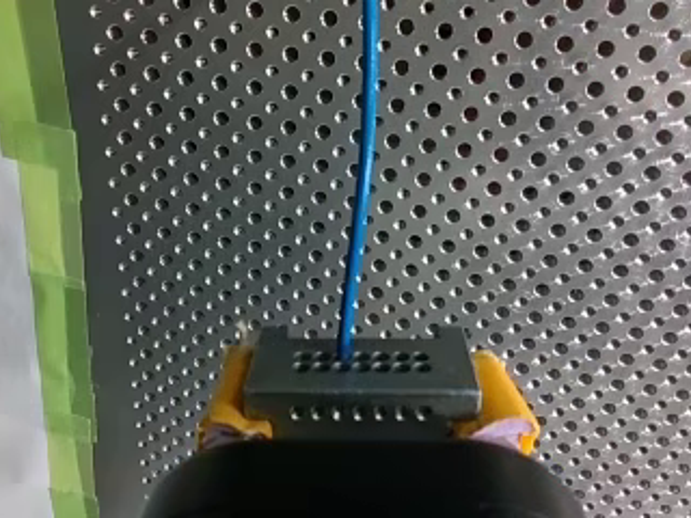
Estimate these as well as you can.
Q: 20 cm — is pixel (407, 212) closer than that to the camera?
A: No
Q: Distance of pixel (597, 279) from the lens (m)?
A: Around 0.388 m.
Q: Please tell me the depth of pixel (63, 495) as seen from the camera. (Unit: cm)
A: Depth: 56.2 cm.
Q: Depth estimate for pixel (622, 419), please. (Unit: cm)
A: Roughly 42.6 cm from the viewpoint.
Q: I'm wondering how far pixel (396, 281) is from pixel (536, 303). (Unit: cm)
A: Estimated: 8.7 cm.
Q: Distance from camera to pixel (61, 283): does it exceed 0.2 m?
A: Yes
